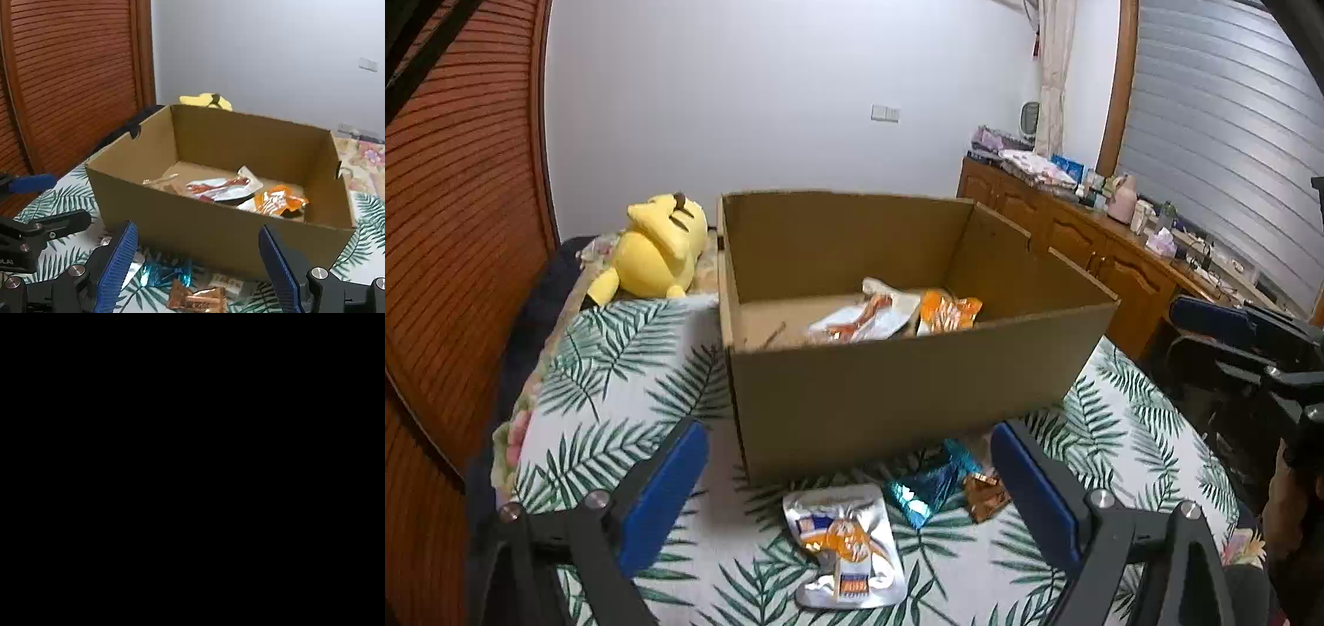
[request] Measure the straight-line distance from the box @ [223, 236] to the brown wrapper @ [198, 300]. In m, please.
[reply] 0.082
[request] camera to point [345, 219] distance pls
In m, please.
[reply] 0.195
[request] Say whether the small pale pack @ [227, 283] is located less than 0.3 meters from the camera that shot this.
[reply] Yes.
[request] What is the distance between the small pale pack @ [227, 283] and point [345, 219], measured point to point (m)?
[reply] 0.154
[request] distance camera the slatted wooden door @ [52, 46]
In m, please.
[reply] 0.688
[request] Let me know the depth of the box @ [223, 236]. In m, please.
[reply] 0.231
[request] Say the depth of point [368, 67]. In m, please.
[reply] 1.424
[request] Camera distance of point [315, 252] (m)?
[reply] 0.197
